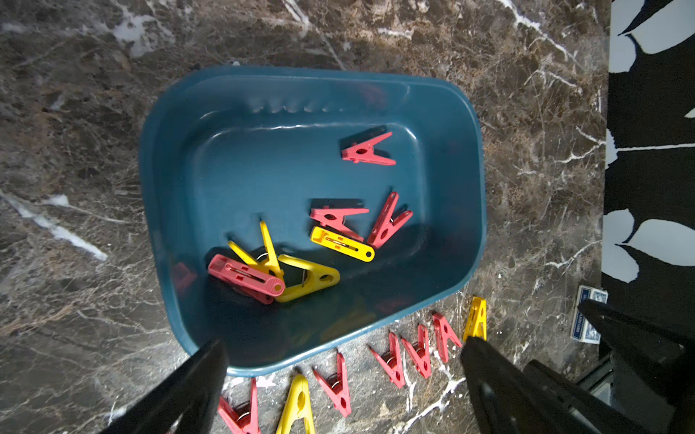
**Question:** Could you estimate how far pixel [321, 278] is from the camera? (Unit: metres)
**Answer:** ~0.221 metres

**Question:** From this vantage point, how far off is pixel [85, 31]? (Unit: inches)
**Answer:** ~6.0 inches

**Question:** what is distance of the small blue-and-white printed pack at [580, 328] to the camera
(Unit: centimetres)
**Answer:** ~43.1 centimetres

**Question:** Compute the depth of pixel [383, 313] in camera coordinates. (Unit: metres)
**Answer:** ~0.184 metres

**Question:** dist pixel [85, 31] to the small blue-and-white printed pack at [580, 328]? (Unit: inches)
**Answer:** ~28.1 inches

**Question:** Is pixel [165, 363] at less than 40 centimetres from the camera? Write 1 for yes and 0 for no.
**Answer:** 1

